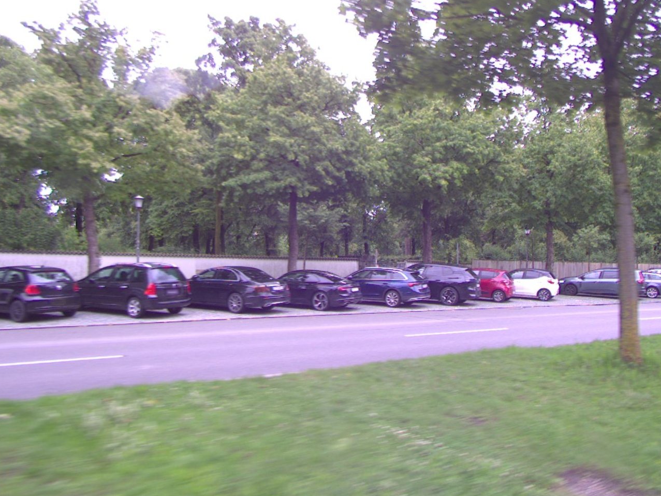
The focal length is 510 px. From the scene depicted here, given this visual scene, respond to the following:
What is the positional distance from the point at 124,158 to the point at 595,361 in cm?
1915

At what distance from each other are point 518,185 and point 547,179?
2.02 metres

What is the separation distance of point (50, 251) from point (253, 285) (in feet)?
54.3

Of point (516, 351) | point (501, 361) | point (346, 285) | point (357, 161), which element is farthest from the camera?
point (357, 161)

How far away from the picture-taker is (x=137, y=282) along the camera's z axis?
15002 millimetres

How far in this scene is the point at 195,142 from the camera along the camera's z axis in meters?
18.2

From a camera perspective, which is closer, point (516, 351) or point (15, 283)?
point (516, 351)

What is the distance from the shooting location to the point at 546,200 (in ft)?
105

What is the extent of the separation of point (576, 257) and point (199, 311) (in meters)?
45.2

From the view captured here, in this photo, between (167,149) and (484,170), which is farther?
(484,170)

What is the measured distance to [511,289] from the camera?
23.6m

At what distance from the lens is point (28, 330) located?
39.0ft

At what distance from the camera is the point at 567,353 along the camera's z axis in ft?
21.9

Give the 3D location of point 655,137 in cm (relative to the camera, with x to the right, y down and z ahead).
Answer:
(440, -144, 683)

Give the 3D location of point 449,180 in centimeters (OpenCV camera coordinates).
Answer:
(582, -315, 2482)

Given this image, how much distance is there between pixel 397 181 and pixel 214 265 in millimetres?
13199

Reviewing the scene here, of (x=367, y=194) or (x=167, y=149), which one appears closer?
(x=167, y=149)

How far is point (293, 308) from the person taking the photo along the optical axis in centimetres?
1776

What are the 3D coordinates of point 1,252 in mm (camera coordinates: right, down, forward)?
(-16692, 228, 26340)

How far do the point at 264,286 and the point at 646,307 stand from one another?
1422 cm

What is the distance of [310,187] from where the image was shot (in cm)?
1932

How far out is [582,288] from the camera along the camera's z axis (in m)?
28.5

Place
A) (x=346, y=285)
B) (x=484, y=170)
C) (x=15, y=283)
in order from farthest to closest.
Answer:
1. (x=484, y=170)
2. (x=346, y=285)
3. (x=15, y=283)
